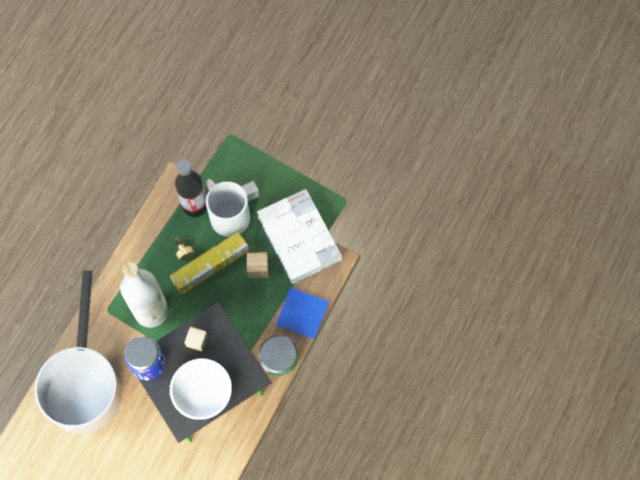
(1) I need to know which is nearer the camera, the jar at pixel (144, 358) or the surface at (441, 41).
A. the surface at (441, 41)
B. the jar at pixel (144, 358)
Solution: B
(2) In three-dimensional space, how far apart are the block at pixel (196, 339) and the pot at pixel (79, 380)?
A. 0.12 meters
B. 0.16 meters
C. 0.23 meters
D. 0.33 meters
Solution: D
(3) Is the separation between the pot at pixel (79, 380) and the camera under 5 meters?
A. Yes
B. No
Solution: A
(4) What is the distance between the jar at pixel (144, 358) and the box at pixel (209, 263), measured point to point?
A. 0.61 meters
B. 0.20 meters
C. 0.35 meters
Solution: C
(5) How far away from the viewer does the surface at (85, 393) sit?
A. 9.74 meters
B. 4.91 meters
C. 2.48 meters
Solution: C
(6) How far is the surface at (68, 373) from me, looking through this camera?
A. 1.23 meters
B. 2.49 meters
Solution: B
